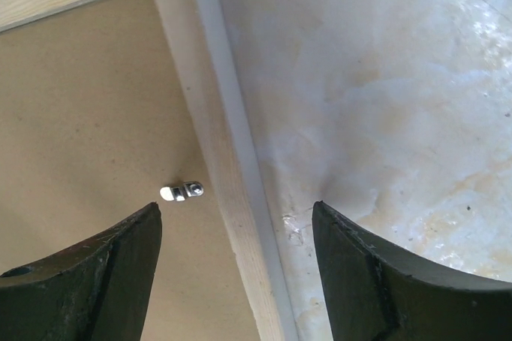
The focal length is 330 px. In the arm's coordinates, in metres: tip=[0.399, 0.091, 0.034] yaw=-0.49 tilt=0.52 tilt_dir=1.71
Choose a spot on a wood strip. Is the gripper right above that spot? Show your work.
Wood strip: pixel (195, 28)
Going straight down, the gripper lands at: (237, 207)
Error right in the picture ~ -0.015 m
Error up in the picture ~ 0.076 m
Picture right, in the arm's axes = (cos(yaw), sin(yaw)) = (cos(-0.49), sin(-0.49)) = (0.882, -0.471)
Picture up, in the arm's axes = (-sin(yaw), cos(yaw)) = (0.471, 0.882)
Move = error right * picture right + error up * picture up = -0.015 * (0.882, -0.471) + 0.076 * (0.471, 0.882) = (0.023, 0.074) m
Target = tip + move = (0.399, 0.091) + (0.023, 0.074) = (0.422, 0.165) m
Distance to move = sqrt(0.023**2 + 0.074**2) = 0.077 m
Lined up (within 0.02 m)? 0.077 >= 0.02, so no
